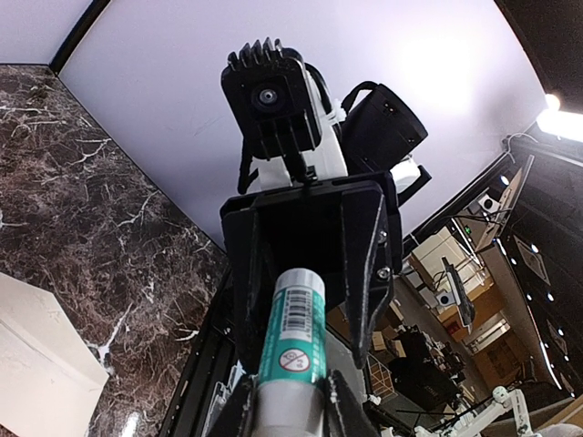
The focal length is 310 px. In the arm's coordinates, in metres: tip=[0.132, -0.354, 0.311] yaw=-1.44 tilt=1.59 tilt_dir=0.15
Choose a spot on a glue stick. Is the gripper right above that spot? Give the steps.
Glue stick: at (292, 369)
Where the gripper would land: (291, 385)
Error right in the image ≈ -0.007 m
Error up in the image ≈ 0.000 m
Image right, in the arm's axes = (cos(yaw), sin(yaw)) = (cos(-1.44), sin(-1.44)) = (0.130, -0.991)
Image up, in the arm's axes = (-sin(yaw), cos(yaw)) = (0.991, 0.130)
Move = error right × image right + error up × image up = -0.007 × (0.130, -0.991) + 0.000 × (0.991, 0.130) = (-0.001, 0.007) m
New position = tip + move = (0.132, -0.354) + (-0.001, 0.007) = (0.131, -0.347) m
Distance to move = √((-0.001)² + 0.007²) = 0.007 m
Lined up (within 0.02 m)? 0.007 < 0.02, so yes
